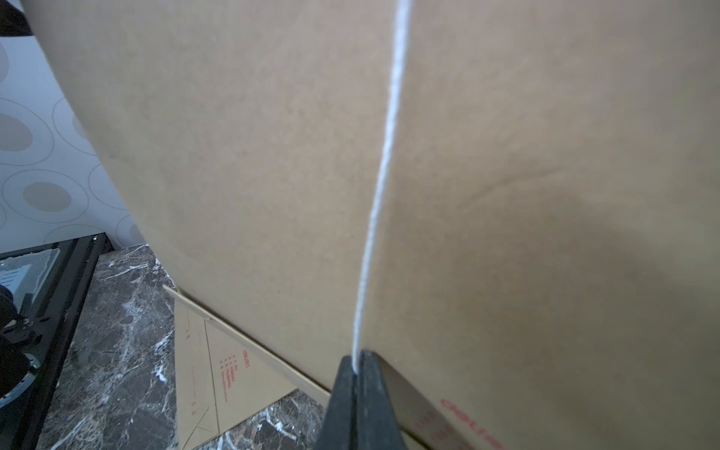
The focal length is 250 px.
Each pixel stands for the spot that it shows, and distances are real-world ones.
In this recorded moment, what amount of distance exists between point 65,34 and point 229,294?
0.10 meters

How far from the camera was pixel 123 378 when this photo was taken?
32.8 centimetres

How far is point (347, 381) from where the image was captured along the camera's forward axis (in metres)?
0.08

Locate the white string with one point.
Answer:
(384, 175)

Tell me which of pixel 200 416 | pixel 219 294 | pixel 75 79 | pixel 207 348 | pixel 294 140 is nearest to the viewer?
pixel 294 140

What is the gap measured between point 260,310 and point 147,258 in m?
0.54

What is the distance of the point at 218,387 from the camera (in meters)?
0.32

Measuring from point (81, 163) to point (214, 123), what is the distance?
63.2 cm

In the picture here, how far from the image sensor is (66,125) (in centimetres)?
43.9

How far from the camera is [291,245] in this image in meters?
0.08

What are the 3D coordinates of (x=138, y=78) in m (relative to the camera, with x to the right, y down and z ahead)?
(-0.066, -0.041, 0.075)

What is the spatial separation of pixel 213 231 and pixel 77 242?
664mm

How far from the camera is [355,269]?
0.07 meters

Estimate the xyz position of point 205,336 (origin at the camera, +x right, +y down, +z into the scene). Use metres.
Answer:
(-0.229, 0.157, 0.376)

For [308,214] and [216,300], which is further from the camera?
[216,300]

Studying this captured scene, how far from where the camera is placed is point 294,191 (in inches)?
2.69

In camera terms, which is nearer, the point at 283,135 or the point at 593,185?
the point at 593,185

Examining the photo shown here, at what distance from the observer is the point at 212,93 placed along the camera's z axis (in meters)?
0.07
